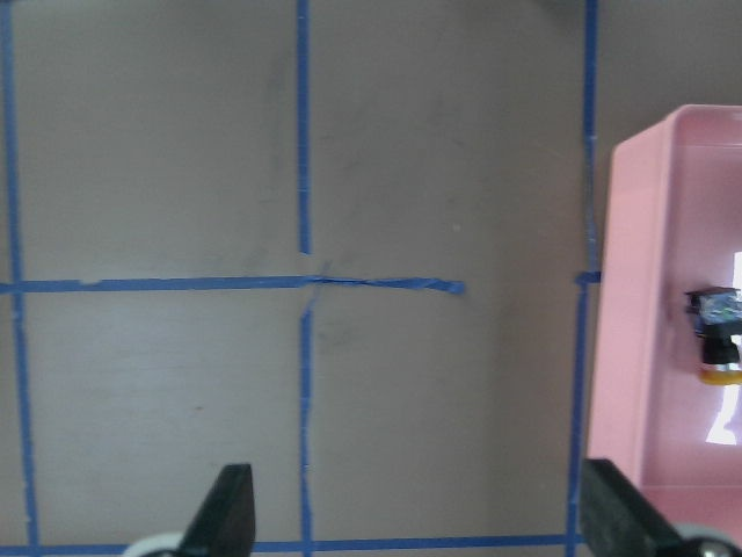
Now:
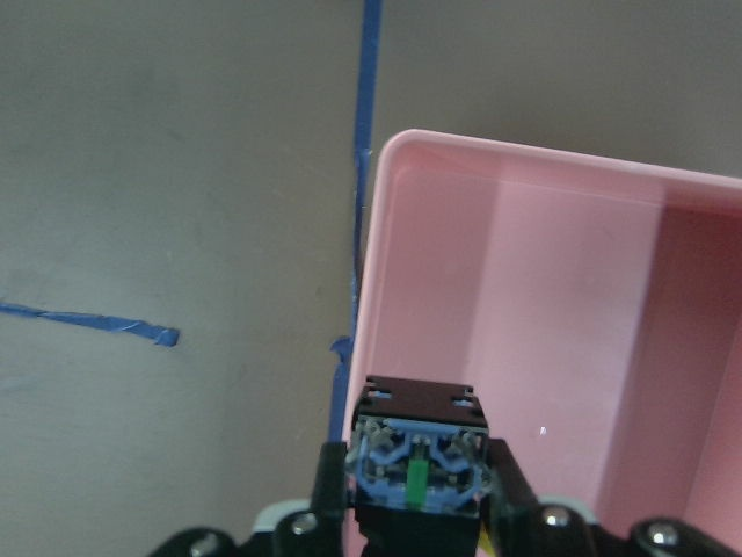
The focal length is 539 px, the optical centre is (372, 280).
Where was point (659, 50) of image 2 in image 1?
out of view
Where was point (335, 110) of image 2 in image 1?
[565, 112]
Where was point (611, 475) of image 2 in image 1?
out of view
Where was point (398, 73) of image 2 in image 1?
[606, 82]
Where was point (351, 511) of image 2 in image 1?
moved
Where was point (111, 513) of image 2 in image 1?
[420, 428]
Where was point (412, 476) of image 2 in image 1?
out of view
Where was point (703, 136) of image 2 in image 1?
out of view
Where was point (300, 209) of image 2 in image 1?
[546, 183]
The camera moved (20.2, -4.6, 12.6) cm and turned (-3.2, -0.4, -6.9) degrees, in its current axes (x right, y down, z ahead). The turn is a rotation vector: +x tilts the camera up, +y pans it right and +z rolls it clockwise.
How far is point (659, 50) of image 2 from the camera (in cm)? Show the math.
Same point in image 1: out of view, so can't triangulate
Estimated depth ≈ 30.7 cm
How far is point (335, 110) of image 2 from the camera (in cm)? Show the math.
Same point in image 1: (565, 112)
Lens distortion: small
Corrected for the turn = (565, 112) rotated by (3.2, 0.4, 6.9) degrees = (594, 103)
Disparity in x = 594 - 335 = 259 px
Pixels from centre = 594 - 372 = 222 px
Depth = (focal length × move right - pixels from centre × move ahead) / disparity = (539 × 20.2 - 222 × 12.6) / 259 = (10887.8 - 2797.2) / 259 = 8090.6 / 259 = 31.2 cm
